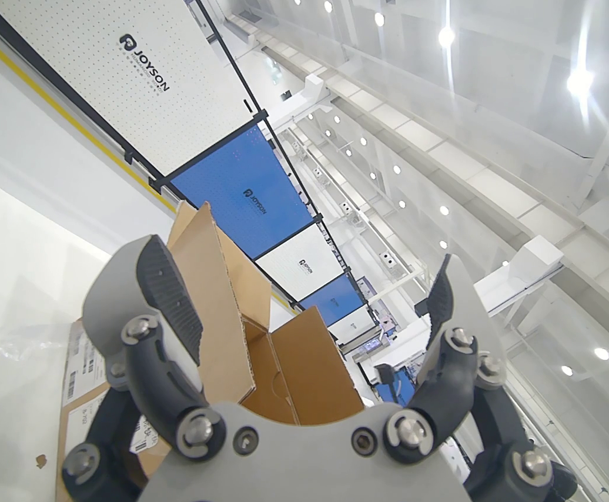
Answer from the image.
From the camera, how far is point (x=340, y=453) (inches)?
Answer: It's 2.2 in away.
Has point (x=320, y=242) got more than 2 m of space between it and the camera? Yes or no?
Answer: yes
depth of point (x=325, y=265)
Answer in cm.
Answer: It's 413.5 cm away.
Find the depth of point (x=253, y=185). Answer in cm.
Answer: Estimated at 283.4 cm.
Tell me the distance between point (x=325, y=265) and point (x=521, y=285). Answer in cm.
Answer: That's roughly 372.7 cm.
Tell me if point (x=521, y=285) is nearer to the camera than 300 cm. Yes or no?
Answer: no
